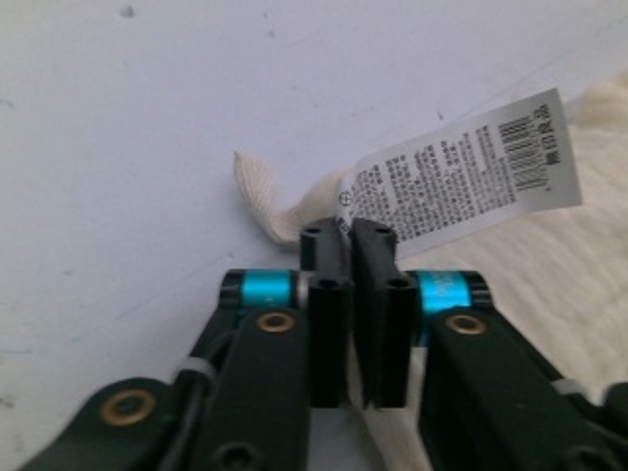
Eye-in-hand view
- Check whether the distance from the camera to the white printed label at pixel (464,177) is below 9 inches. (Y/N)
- Y.
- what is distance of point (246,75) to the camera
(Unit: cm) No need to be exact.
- 15 centimeters.
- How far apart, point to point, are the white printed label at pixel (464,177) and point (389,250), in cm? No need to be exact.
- 3 centimeters.
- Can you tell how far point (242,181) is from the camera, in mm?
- 129 millimeters.
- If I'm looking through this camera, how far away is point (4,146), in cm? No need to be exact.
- 13 centimeters.
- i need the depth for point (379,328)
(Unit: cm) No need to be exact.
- 8 centimeters.
